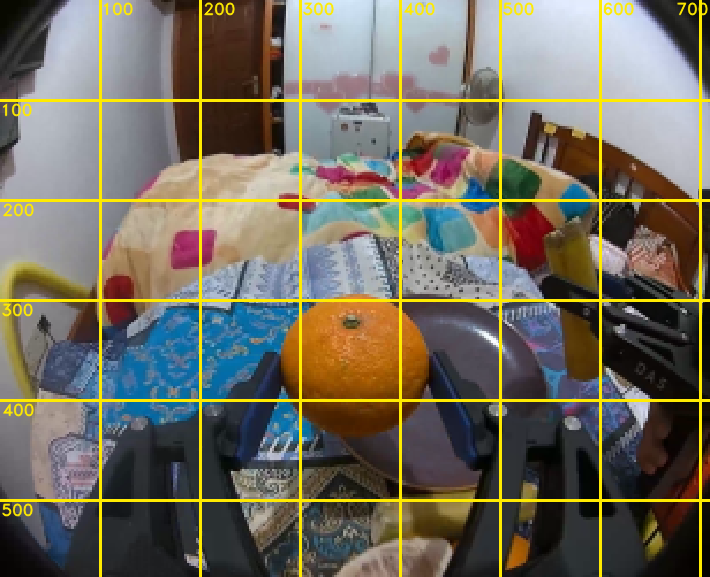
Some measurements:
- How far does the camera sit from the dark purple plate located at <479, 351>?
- That's 9.3 inches.
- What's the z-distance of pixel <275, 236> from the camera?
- About 18.2 inches from the camera.
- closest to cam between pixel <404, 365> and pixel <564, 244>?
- That's pixel <404, 365>.
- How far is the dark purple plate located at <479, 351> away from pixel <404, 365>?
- They're about 6.8 inches apart.
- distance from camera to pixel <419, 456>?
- 6.4 inches.
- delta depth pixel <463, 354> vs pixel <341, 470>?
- Looks like 3.0 inches.
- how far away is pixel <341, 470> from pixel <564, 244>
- My estimate is 8.3 inches.
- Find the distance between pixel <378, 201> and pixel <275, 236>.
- They're about 10.5 inches apart.
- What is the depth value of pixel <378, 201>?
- About 24.0 inches from the camera.
